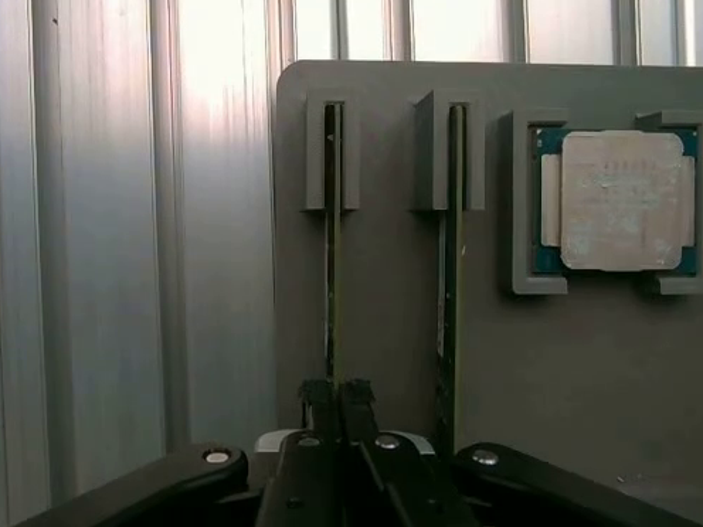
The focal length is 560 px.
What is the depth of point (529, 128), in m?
0.173
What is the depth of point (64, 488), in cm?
18.6
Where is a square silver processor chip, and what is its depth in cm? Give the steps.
Location: (625, 197)
Edge pixels: (627, 131), (627, 271)
Span in the image = 271 - 131 = 140 px
Real span ≈ 4.3 cm
Distance = focal length * real span / span in the image = 560 * 4.3 / 140 = 17.2 cm
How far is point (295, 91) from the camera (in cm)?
18.2
